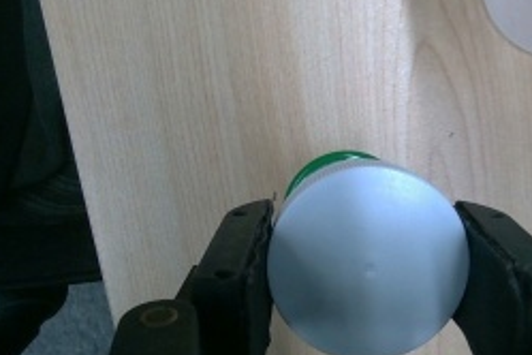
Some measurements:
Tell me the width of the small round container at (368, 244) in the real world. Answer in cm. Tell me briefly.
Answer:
I'd estimate 3.9cm.
